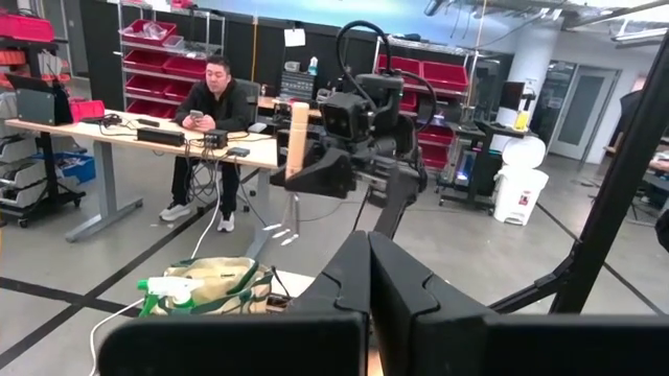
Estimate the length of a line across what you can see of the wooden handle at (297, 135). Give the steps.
True span ≈ 7.6 cm
Opposite edges: (294, 173), (301, 102)
Apparent span = sqrt((301 - 294)^2 + (173 - 102)^2) = 71 px
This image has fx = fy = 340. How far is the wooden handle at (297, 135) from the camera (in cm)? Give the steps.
Distance = focal length * true span / apparent span = 340 * 7.6 / 71 = 36.4 cm
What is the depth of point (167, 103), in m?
4.625
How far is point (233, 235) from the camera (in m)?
2.686
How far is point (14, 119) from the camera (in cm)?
205.4
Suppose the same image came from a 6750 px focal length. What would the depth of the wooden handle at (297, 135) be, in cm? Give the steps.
Distance = focal length * true span / apparent span = 6750 * 7.6 / 71 = 722.5 cm
